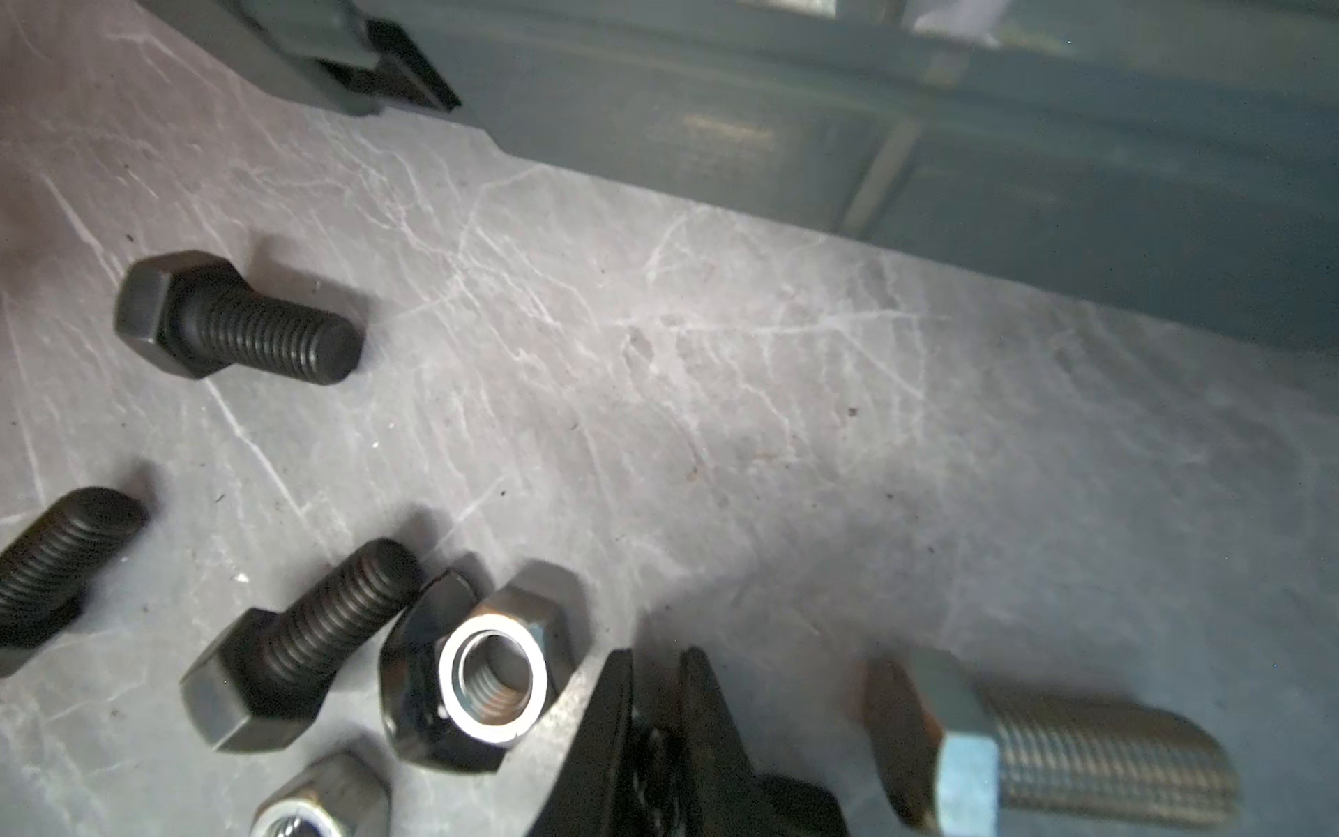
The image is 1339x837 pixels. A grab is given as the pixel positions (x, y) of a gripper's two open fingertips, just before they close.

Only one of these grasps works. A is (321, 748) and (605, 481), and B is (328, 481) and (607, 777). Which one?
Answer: B

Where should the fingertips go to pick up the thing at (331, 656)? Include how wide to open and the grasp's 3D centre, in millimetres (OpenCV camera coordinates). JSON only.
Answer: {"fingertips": [[237, 603], [598, 651]], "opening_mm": 87, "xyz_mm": [-54, 45, 103]}

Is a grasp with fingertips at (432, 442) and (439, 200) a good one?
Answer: No

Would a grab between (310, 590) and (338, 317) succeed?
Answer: No

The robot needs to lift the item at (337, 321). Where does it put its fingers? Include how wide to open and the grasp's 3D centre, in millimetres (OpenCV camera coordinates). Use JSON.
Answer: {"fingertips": [[253, 467], [292, 187]], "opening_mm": 63, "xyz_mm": [-91, -18, 112]}

